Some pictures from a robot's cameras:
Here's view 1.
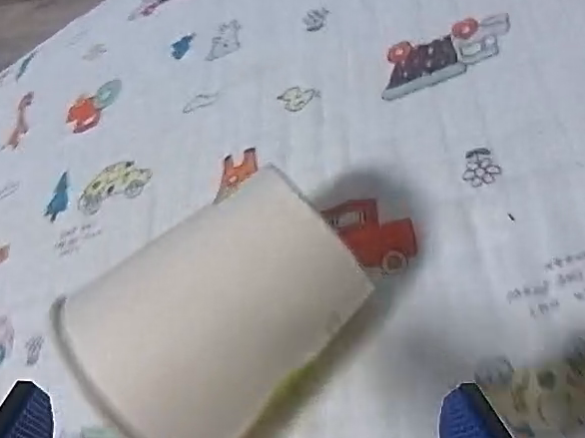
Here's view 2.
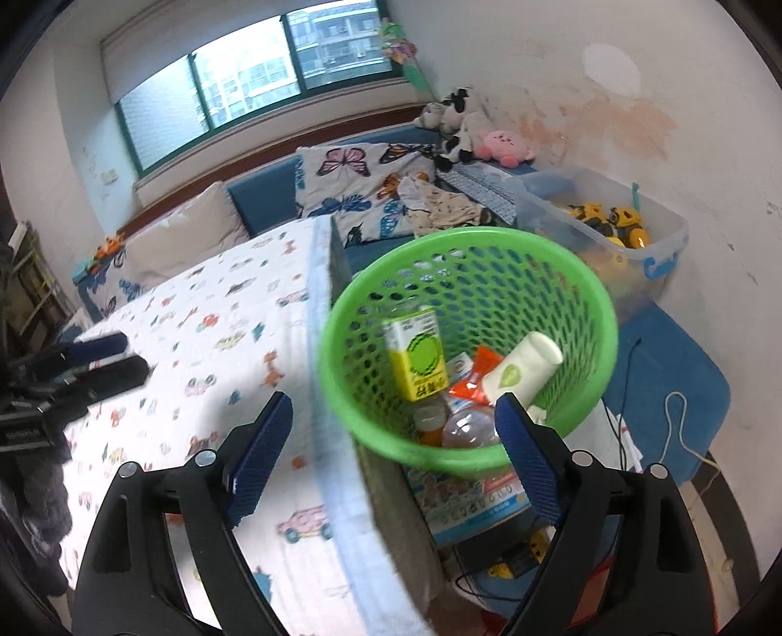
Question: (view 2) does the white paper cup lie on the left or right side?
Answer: Right.

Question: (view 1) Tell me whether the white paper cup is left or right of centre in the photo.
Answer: Left.

